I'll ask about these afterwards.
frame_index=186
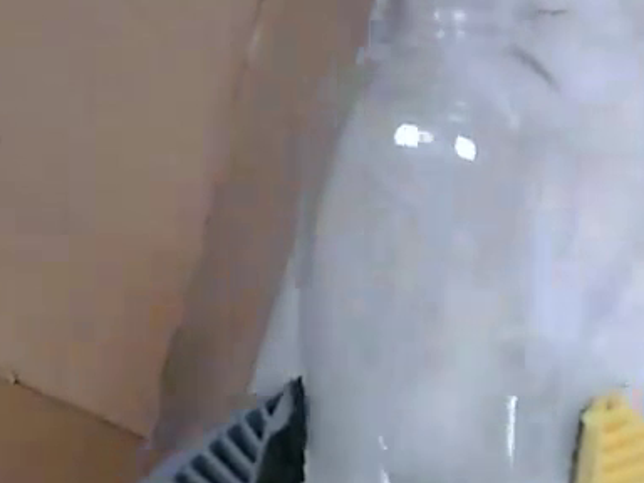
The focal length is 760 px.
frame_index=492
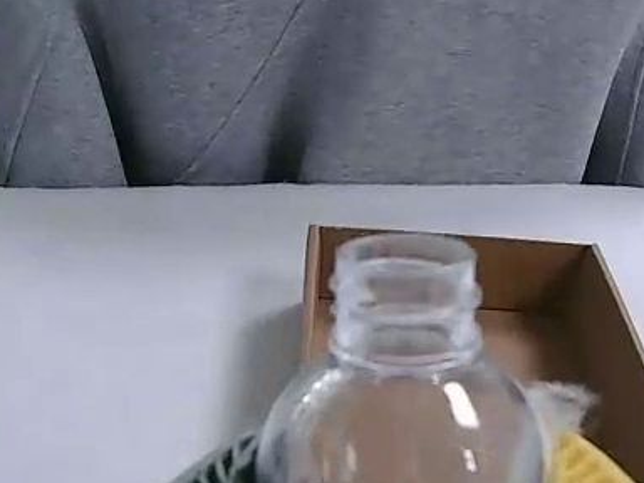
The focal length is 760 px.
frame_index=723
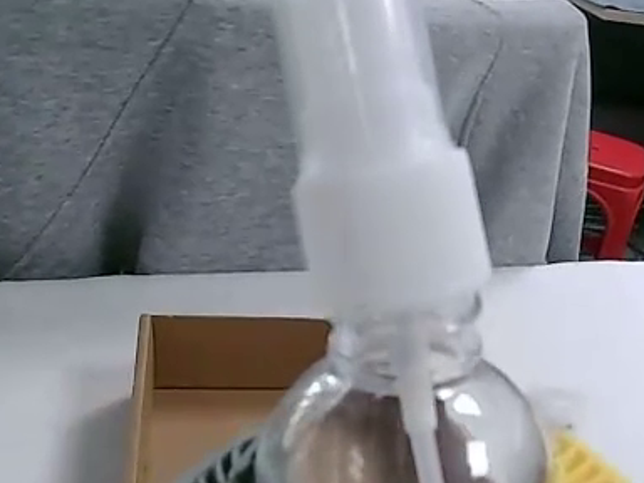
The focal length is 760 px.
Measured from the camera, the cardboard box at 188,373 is 0.442 m away.
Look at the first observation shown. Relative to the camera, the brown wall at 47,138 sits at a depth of 0.172 m.
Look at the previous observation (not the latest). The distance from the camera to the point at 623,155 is 0.504 m.
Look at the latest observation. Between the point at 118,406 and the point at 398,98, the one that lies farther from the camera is the point at 118,406.
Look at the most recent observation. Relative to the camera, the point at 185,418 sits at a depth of 0.420 m.
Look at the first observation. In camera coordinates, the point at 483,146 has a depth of 0.137 m.
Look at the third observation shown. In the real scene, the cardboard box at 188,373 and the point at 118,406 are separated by 0.043 m, point to point.
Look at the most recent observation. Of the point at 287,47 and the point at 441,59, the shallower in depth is the point at 287,47.
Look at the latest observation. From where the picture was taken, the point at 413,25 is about 0.095 m away.
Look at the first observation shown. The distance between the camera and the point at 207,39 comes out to 0.154 m.
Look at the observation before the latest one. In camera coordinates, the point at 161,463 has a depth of 0.322 m.
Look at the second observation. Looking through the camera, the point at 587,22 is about 0.458 m away.
